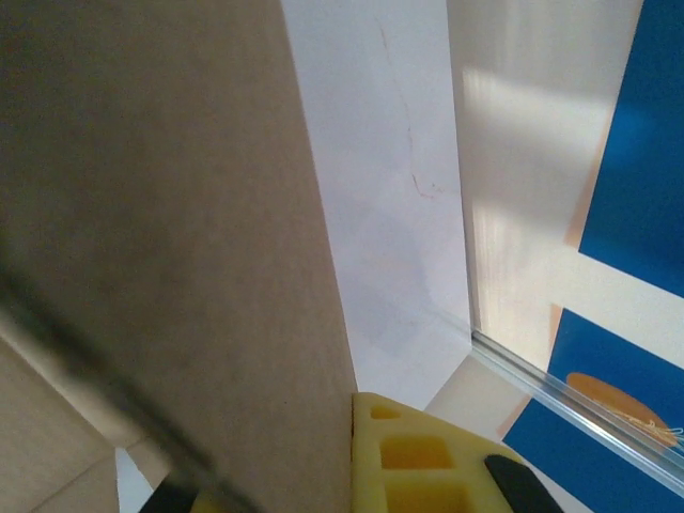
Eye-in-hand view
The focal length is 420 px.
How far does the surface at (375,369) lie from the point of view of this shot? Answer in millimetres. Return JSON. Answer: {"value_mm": 524}
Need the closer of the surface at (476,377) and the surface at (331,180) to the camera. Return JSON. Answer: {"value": "surface at (331,180)"}
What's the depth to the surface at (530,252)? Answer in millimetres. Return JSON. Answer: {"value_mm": 500}
